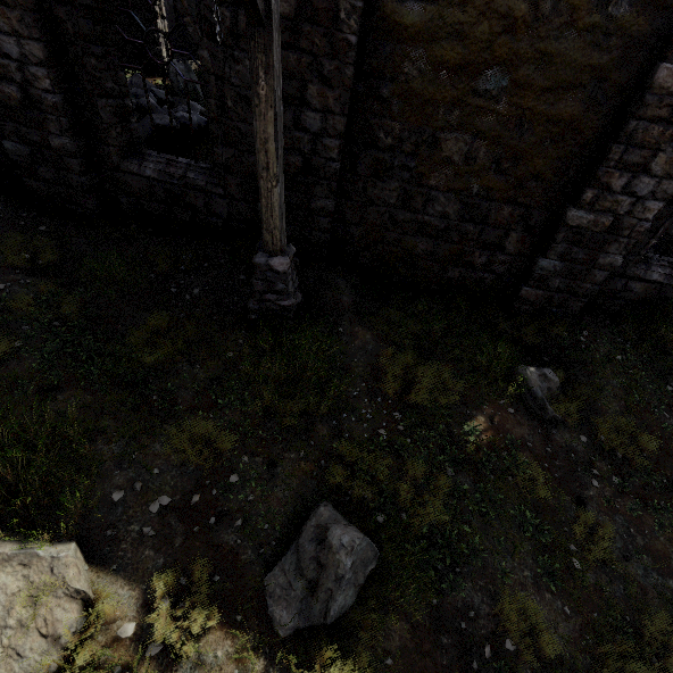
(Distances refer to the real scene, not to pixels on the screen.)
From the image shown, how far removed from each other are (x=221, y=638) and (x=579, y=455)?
5.66 m

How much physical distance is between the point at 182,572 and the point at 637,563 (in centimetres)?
579

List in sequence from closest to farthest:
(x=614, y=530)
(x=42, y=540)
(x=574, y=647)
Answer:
(x=42, y=540) < (x=574, y=647) < (x=614, y=530)

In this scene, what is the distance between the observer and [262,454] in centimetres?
485

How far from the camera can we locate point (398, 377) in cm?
564

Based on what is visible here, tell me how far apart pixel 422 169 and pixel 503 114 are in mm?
1389

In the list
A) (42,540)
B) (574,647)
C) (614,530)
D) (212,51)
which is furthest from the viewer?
(212,51)

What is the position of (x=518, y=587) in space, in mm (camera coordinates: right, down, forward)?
(2174, 2991, 4302)

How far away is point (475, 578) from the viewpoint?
4.31 meters

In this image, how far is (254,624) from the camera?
3.43 m

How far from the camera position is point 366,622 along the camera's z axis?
3.72m

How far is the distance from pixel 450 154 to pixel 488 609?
6470 mm

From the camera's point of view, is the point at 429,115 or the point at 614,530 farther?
the point at 429,115

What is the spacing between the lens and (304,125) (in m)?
5.77

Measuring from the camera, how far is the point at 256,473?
4647 mm

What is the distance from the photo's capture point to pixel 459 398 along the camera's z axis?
5.86 m

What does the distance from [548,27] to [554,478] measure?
6.32 m

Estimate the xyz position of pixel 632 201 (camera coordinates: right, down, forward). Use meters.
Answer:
(4.79, -2.18, 5.86)

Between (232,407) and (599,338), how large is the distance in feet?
23.2

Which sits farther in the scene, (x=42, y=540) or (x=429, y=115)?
(x=429, y=115)

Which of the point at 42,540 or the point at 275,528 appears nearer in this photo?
the point at 42,540

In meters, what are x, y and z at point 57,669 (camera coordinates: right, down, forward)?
(-2.11, 2.51, 2.75)

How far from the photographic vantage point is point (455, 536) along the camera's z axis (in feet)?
14.9
